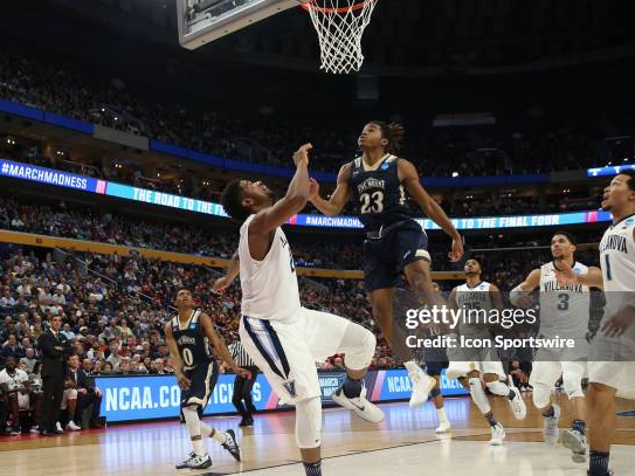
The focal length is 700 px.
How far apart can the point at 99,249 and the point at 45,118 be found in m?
5.73

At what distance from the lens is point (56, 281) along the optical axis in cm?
2259

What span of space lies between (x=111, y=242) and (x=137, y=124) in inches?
286

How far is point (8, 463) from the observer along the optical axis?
9.06m

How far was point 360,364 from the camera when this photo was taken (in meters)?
5.97

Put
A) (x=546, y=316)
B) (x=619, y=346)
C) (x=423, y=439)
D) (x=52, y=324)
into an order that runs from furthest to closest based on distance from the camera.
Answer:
(x=52, y=324) > (x=423, y=439) > (x=546, y=316) > (x=619, y=346)

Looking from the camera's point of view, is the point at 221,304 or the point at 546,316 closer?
the point at 546,316

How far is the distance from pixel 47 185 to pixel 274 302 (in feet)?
82.2

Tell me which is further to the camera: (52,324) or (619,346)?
(52,324)

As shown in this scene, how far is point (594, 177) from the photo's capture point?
1615 inches

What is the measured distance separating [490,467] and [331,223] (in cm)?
3245

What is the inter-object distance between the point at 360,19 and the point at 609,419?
831cm

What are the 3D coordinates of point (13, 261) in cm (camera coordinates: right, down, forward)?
(-956, 73, 2219)

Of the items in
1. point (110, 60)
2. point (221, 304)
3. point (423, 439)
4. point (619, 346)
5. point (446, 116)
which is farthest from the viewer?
point (446, 116)

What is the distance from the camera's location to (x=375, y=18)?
39.5 m

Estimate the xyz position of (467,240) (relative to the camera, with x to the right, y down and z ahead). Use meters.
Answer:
(9.66, 0.15, 45.09)

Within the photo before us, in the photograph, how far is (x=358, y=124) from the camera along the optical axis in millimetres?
45055

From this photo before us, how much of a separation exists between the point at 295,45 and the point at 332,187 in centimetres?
845

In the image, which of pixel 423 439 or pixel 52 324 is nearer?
pixel 423 439

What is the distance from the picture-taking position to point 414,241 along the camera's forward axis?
20.9 feet

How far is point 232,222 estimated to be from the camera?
3888cm

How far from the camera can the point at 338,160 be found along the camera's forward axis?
42.7 meters

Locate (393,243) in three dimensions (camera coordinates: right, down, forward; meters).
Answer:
(0.70, 0.05, 6.44)
